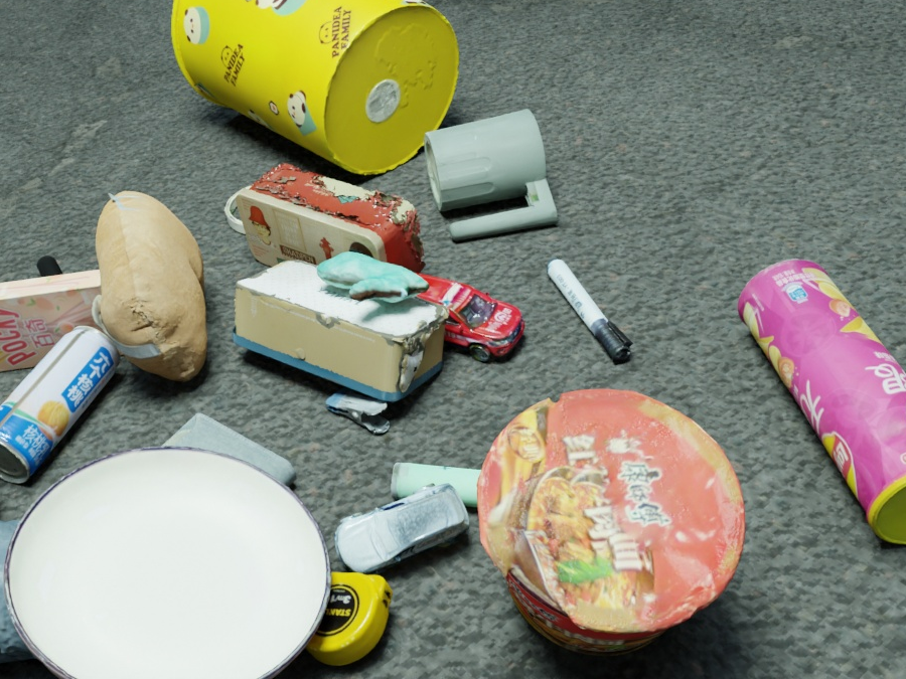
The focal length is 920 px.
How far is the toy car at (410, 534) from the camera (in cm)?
60.5
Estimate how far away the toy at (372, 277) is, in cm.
72.4
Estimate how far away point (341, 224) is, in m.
0.81
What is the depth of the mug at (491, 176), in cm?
89.8
